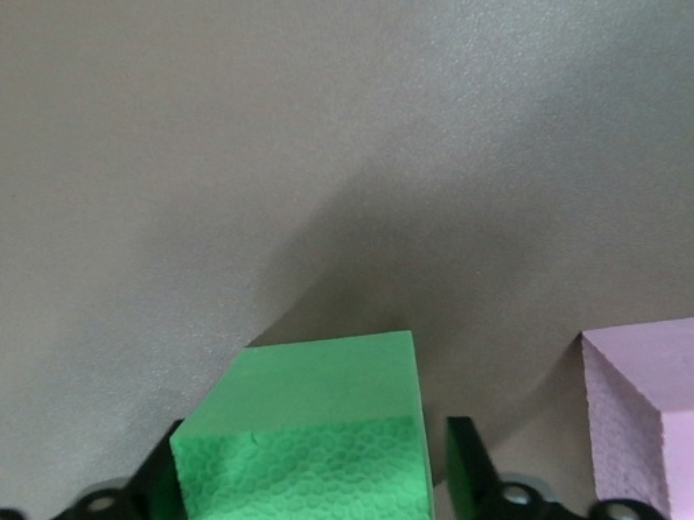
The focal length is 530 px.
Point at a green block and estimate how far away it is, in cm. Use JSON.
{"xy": [302, 456], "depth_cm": 12.1}
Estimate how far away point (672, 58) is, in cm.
16.0
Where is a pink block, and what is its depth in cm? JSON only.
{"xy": [690, 395], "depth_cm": 12.6}
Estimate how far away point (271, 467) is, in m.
0.122
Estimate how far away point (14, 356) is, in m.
0.197
